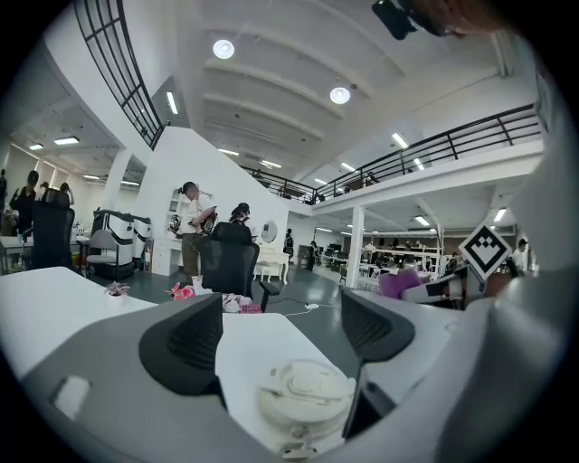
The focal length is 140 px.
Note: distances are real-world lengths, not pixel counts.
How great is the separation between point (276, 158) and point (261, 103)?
318.0 cm

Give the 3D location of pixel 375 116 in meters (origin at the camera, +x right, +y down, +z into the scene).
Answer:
(3.160, -3.936, 3.419)

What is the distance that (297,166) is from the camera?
7.759 m

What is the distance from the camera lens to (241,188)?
3281 mm

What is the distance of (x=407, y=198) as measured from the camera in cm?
255.9

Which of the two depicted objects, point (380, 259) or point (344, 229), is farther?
point (344, 229)

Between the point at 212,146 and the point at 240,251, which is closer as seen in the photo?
the point at 240,251

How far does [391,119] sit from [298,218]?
551.2 cm

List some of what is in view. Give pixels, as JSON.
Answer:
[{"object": "container", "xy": [306, 395]}]

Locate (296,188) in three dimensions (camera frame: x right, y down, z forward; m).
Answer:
(0.492, -1.809, 5.976)

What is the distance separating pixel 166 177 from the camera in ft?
8.253

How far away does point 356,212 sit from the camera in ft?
12.333

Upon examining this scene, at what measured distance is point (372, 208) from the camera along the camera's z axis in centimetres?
437.6

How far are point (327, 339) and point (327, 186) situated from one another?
5.860 m

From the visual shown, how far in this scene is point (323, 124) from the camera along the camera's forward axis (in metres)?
4.968

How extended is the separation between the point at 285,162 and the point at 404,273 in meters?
8.278

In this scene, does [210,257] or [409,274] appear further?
[210,257]

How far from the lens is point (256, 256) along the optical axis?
123.1 cm
